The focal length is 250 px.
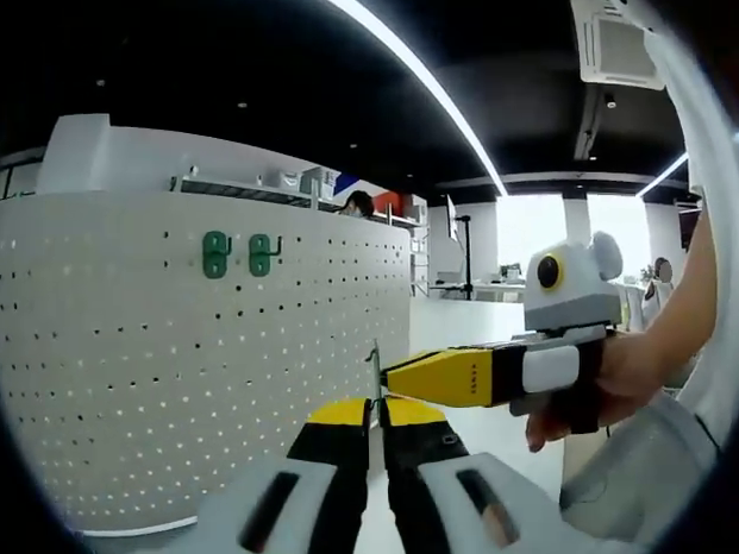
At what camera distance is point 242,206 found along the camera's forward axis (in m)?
0.226

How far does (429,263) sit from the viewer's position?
17.393 ft

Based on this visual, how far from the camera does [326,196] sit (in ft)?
9.511

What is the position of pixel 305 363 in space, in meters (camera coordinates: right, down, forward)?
(-0.081, 0.109, 0.298)

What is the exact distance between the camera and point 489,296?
3.598 meters

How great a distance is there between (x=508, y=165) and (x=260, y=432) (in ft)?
16.700

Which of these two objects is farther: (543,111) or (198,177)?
(543,111)

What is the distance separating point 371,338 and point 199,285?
0.282m

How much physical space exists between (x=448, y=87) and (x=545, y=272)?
2.930 m

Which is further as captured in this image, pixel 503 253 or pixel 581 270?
pixel 503 253

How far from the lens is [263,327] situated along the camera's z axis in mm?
252

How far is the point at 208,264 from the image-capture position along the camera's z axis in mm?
202

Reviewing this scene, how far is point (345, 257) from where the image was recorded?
1.159ft

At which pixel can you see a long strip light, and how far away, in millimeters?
[424, 79], 1594 millimeters

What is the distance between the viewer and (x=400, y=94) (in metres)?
2.200

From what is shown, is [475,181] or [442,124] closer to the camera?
[442,124]

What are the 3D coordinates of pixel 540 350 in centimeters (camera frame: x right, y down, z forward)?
(8.3, 3.5, 9.7)

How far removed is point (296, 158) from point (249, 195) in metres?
1.016
